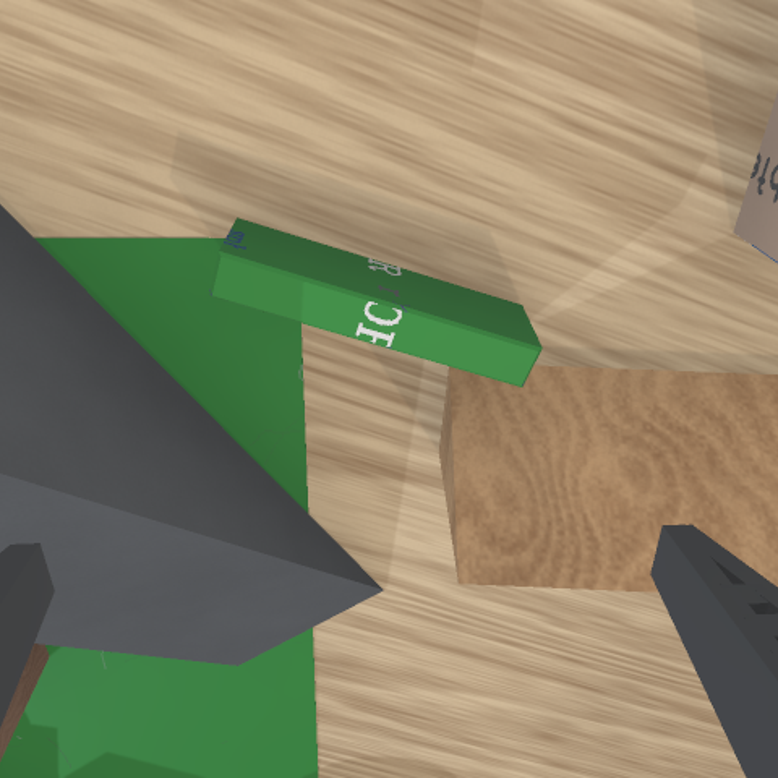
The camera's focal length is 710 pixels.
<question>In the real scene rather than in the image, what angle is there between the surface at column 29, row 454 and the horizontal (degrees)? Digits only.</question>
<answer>90</answer>
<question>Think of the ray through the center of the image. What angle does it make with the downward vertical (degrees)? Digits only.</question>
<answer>30</answer>
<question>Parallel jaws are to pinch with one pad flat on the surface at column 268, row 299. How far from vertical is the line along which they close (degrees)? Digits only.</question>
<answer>0</answer>
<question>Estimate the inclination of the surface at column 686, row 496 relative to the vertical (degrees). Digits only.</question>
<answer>30</answer>
